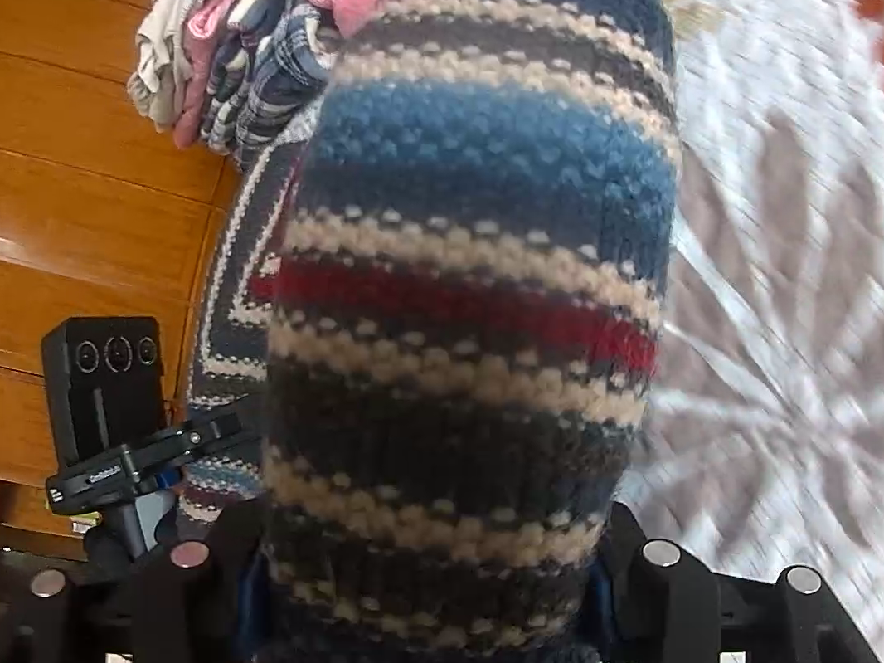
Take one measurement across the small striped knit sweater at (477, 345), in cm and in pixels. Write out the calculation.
Actual size ≈ 6.0 cm
Opposite edges: (274, 317), (651, 370)
Apparent size = √((651 - 274)² + (370 - 317)²) = 381 px
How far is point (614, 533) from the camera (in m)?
0.090
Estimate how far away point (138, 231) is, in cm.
163.2
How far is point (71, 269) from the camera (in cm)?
148.5
